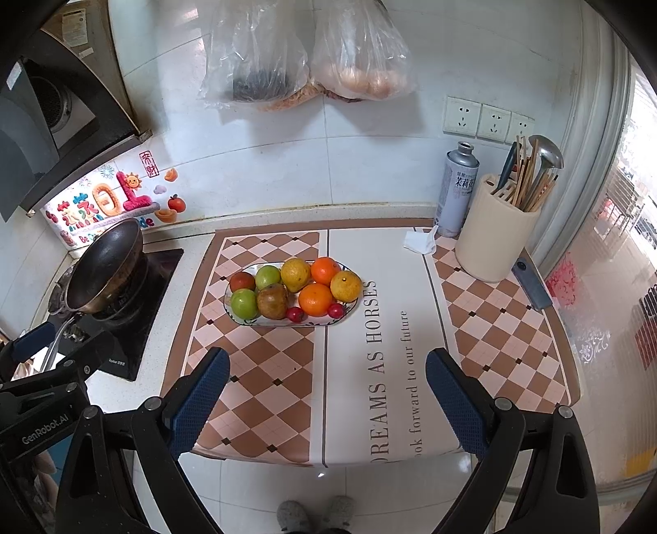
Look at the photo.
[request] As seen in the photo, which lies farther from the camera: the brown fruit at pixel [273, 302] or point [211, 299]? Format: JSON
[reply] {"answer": "point [211, 299]"}
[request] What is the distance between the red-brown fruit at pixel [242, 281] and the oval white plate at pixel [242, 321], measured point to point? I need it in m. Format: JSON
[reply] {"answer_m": 0.078}
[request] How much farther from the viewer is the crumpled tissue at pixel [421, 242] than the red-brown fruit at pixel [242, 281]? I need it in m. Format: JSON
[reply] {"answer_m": 0.091}
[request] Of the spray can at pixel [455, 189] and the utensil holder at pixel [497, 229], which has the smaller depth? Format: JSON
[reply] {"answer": "utensil holder"}
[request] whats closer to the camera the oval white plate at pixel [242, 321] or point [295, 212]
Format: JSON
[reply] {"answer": "oval white plate at pixel [242, 321]"}
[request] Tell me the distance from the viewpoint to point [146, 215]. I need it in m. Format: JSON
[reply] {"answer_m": 0.631}
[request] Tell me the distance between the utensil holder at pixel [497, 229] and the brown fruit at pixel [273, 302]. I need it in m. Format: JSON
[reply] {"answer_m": 0.444}
